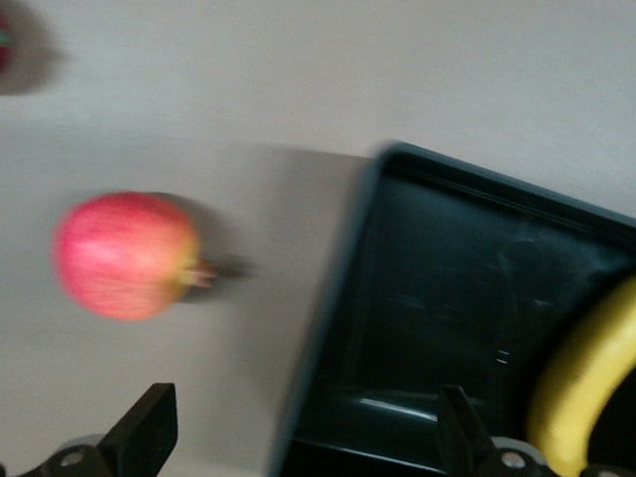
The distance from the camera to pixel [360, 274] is 0.32 m.
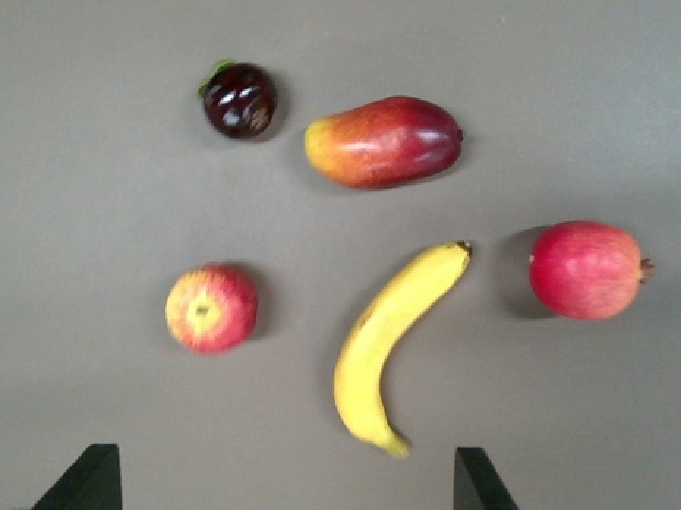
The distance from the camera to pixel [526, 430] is 0.50 m.
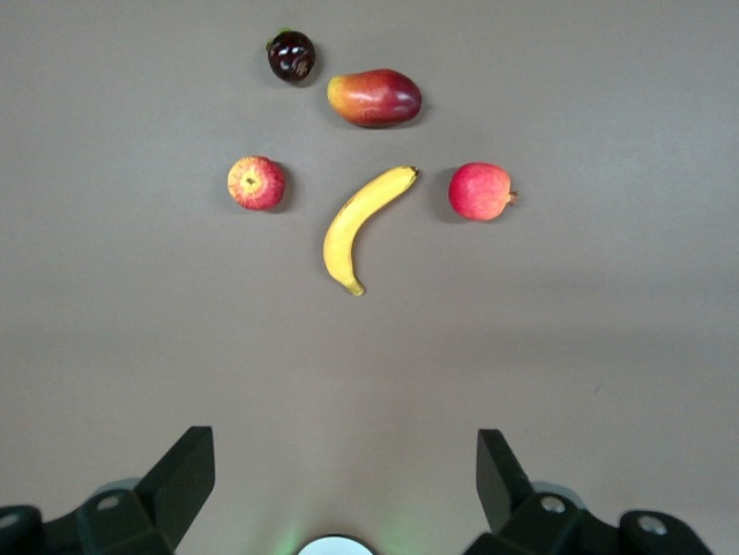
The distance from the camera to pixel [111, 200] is 0.65 m.
